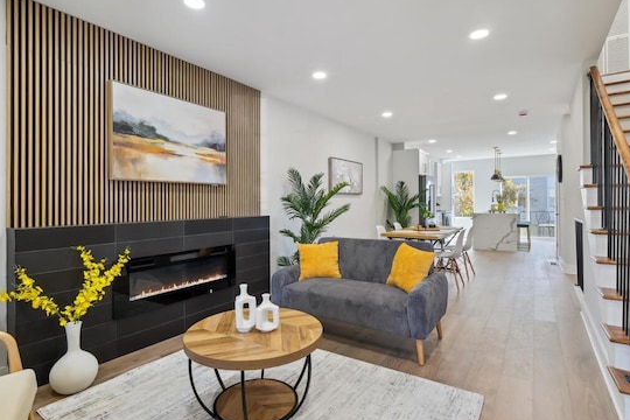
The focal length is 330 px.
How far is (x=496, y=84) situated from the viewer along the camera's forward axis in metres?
4.28

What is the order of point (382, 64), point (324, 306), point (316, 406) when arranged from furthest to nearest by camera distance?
point (382, 64), point (324, 306), point (316, 406)

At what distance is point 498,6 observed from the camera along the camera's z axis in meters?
2.55

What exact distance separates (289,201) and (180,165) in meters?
1.65

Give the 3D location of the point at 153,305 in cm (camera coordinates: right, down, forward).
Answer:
(-148, 87, 303)

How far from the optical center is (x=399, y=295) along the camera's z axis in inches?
112

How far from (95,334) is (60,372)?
43cm

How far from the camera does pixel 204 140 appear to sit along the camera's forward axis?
11.7 feet

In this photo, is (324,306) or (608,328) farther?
(324,306)

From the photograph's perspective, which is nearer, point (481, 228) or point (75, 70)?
point (75, 70)

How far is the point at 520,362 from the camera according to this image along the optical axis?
105 inches

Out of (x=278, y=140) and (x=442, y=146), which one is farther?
(x=442, y=146)

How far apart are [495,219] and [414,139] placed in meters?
3.03

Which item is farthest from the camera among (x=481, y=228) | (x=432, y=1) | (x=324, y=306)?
(x=481, y=228)

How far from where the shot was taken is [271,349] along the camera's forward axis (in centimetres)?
180

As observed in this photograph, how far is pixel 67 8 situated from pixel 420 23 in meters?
2.79

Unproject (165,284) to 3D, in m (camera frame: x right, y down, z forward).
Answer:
(-1.43, 0.70, 3.15)

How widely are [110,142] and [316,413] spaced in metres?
2.64

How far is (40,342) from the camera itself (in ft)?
7.63

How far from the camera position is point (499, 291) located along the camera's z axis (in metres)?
4.76

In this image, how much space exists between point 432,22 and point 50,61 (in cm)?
303

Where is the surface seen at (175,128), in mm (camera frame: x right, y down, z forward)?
(-1394, -810, 3287)

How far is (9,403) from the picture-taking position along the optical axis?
4.92 feet
